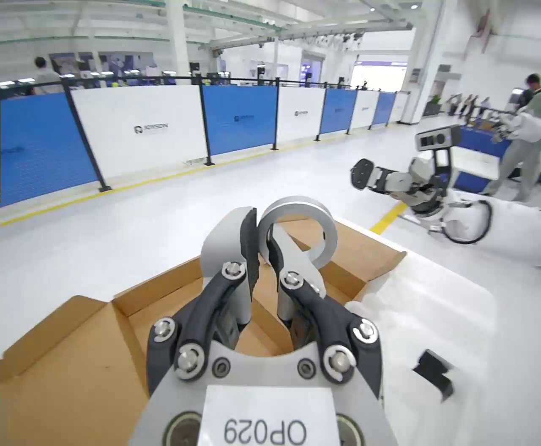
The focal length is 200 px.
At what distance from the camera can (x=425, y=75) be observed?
4.941 metres

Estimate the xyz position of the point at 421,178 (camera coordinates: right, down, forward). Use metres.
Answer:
(0.243, -0.076, 0.301)

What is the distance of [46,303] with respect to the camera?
113.9cm

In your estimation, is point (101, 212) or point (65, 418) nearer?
point (65, 418)

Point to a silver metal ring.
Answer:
[298,230]

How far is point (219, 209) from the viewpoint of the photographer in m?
2.095

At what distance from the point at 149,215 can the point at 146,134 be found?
3.875 ft

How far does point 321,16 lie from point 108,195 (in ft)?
21.783

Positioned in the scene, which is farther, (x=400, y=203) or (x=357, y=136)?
(x=357, y=136)

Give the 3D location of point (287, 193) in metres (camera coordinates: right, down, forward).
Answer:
(0.298, -0.422, 2.460)

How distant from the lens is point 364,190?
259.2cm

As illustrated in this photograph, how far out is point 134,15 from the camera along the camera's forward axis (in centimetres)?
310.9

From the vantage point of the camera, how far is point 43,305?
1126mm

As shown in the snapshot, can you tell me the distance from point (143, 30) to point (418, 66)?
254.60 inches

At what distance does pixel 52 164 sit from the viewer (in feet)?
6.417

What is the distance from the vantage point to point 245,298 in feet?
0.298

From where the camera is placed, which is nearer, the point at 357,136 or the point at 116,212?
the point at 116,212

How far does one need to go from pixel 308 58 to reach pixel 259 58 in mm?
1399
